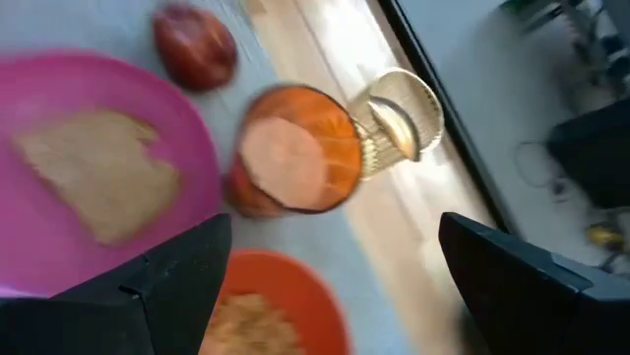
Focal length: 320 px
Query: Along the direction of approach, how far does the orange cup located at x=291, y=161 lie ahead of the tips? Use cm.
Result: 13.6 cm.
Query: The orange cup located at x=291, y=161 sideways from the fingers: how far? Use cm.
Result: Should be 2.7 cm to the left.
